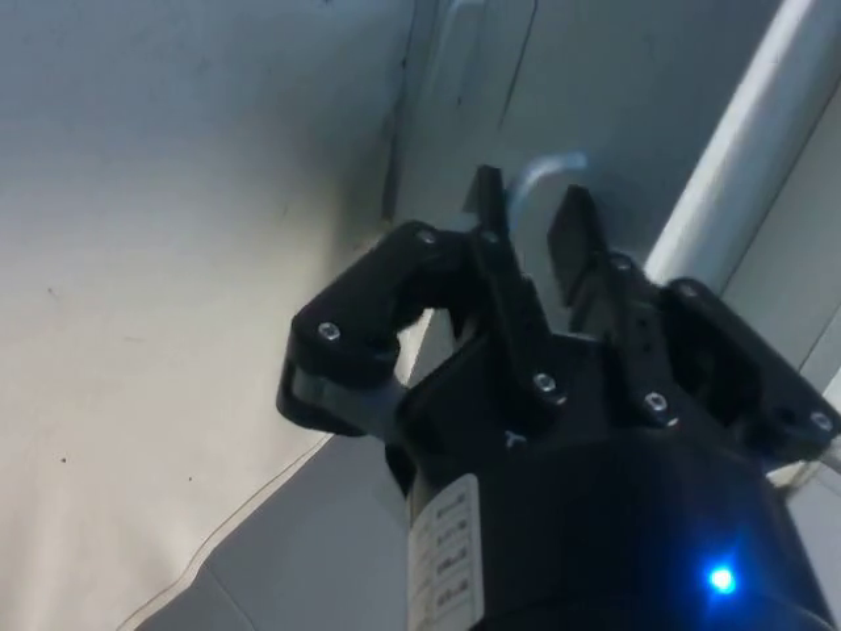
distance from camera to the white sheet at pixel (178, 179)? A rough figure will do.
About 49cm from the camera.
